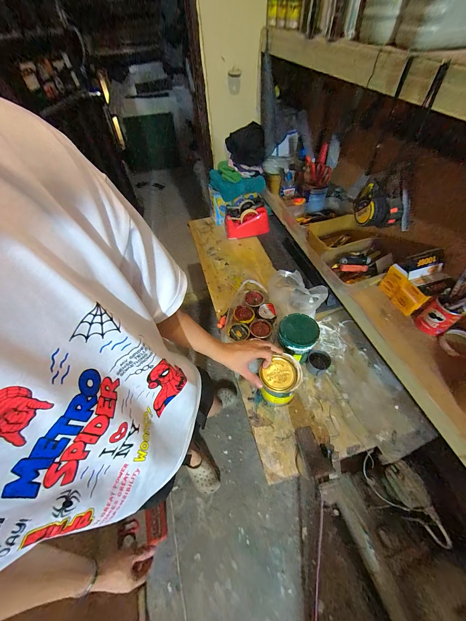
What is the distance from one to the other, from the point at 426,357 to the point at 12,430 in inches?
31.06

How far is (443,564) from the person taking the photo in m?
0.622

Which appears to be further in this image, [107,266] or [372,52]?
[372,52]

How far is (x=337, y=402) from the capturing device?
2.188 ft

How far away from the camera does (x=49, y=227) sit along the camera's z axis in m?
0.193

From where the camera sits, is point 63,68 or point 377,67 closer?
point 377,67

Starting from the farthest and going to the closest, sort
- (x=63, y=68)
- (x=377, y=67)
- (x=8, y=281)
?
(x=63, y=68), (x=377, y=67), (x=8, y=281)

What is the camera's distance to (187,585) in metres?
0.926

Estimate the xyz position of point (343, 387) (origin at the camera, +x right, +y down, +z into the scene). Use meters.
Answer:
(0.331, 0.231, 0.693)

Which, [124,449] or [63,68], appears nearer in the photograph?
[124,449]

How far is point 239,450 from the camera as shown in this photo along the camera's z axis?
121.0 centimetres

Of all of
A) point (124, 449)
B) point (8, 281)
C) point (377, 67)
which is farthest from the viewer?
point (377, 67)

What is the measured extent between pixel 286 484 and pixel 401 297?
3.338 feet

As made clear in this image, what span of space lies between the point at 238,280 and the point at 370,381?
1.953 ft

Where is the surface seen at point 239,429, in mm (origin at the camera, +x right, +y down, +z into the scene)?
(36, 651, 1265)

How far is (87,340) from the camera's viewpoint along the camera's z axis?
24.1 cm

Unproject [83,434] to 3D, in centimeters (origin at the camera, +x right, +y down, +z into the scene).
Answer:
(-16.1, 13.4, 25.0)

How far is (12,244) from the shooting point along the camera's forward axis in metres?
0.170

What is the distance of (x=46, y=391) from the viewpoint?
0.201 meters

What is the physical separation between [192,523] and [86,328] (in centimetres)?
121.7

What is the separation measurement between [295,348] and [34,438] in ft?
1.821

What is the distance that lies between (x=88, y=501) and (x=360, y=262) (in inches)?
32.91

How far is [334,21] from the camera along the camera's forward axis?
0.581 m
